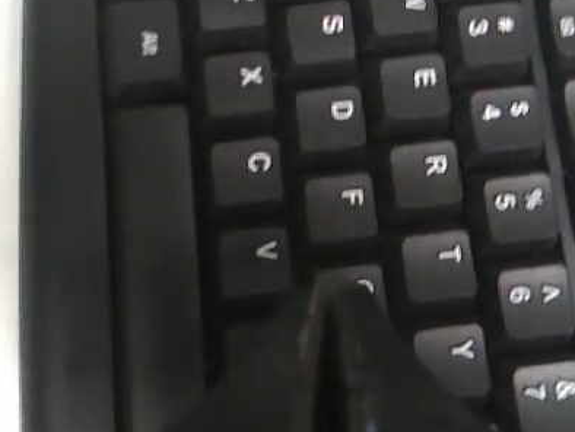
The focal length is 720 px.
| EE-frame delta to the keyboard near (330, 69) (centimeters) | 0.2 right, 4.0 up, 5.5 forward |
